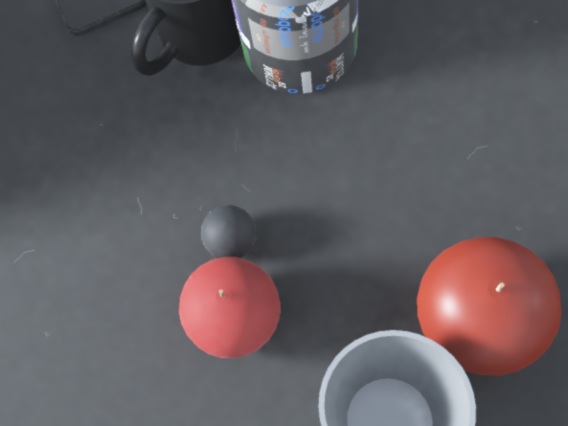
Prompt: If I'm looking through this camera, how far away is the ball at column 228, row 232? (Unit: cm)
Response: 53.0

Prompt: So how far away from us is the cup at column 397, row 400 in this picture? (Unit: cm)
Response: 51.9

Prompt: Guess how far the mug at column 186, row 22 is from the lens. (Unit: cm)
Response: 56.1

